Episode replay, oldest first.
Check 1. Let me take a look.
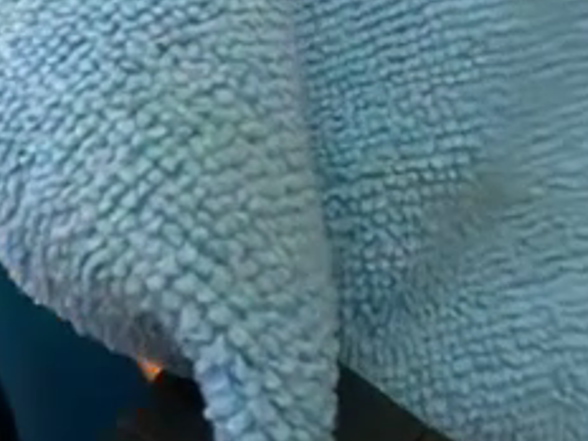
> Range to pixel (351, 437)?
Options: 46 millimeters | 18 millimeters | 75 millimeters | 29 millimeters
75 millimeters
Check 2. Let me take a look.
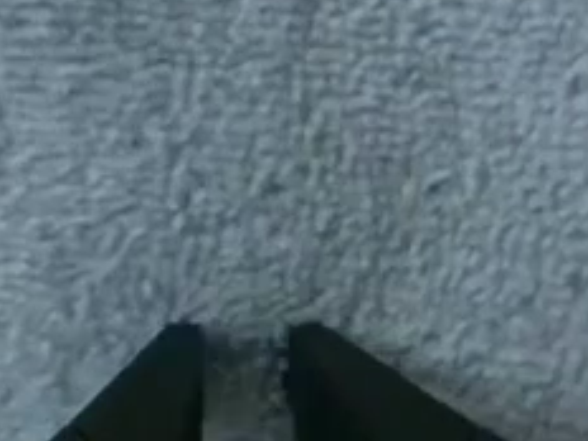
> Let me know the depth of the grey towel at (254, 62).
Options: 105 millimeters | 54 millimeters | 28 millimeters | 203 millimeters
105 millimeters
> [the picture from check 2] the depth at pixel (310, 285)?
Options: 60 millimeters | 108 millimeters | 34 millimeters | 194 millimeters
108 millimeters
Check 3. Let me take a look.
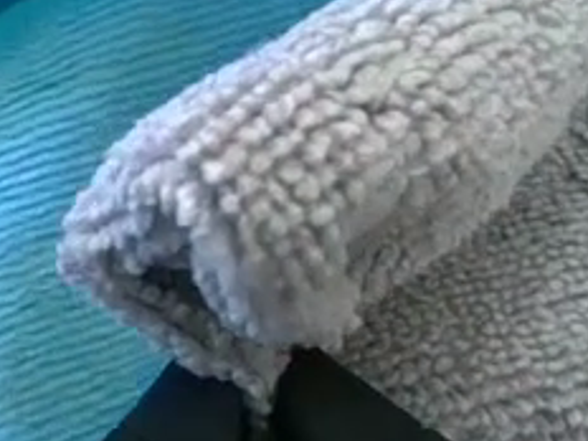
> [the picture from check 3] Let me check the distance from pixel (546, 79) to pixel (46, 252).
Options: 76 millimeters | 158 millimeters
76 millimeters
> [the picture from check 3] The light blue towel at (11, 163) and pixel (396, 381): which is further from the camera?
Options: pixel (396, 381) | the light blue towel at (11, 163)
the light blue towel at (11, 163)
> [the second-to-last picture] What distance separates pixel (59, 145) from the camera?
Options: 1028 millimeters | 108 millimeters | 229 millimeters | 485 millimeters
108 millimeters
